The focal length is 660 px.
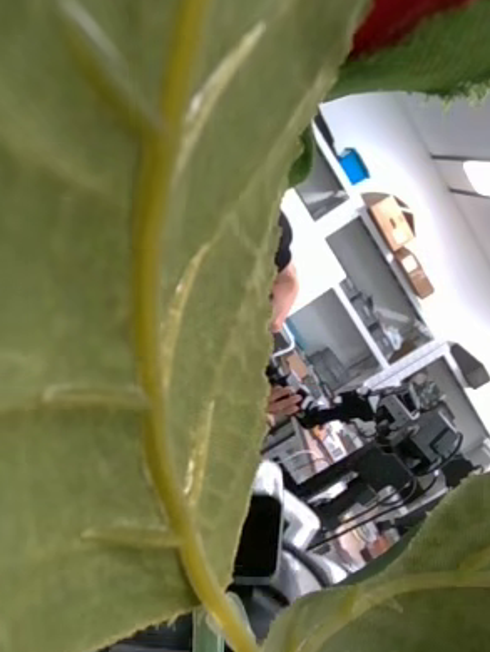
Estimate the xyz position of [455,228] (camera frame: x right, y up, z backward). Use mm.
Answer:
(1790, 830, -5720)

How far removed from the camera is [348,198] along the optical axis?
5452mm

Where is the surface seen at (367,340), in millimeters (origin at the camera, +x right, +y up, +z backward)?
(1044, -127, -5705)

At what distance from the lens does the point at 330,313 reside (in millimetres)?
5716

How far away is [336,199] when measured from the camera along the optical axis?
18.148ft

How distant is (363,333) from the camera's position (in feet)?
18.689

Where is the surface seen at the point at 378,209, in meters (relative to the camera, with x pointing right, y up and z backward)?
(1.092, 0.950, -5.493)

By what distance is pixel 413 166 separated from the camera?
5.661 meters

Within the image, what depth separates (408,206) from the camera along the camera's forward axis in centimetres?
566.0

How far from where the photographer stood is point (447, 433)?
37.86 inches

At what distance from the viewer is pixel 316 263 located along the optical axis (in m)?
3.289

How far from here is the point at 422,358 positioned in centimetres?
577.1
